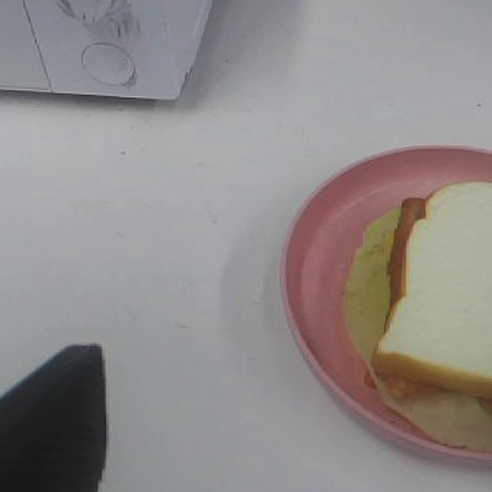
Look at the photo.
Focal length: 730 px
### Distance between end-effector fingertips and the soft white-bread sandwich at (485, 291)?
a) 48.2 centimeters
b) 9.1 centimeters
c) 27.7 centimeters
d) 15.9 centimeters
c

